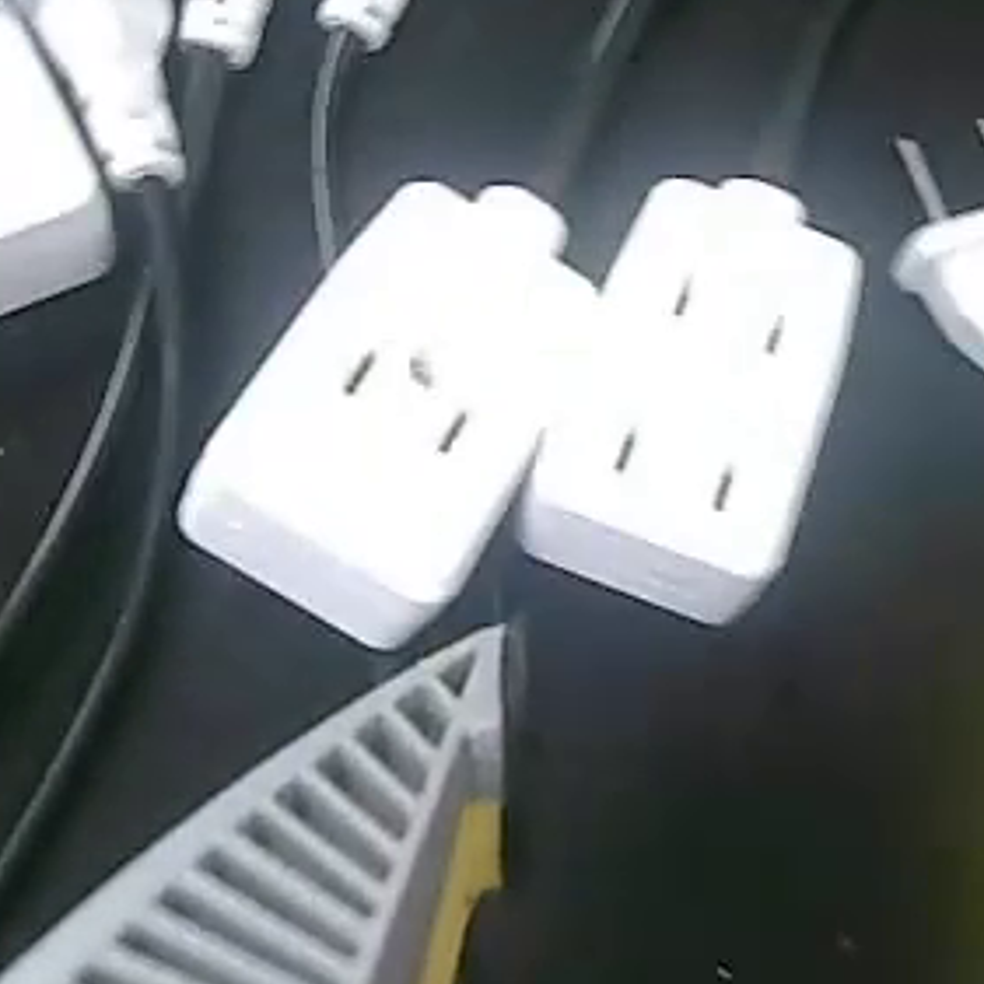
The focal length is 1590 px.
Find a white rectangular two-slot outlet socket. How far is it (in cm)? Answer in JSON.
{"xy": [365, 463], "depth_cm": 17.0}
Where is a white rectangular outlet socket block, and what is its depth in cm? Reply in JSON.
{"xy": [684, 439], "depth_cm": 18.2}
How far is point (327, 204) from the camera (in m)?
0.21
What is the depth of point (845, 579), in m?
0.20
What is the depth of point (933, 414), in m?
0.21
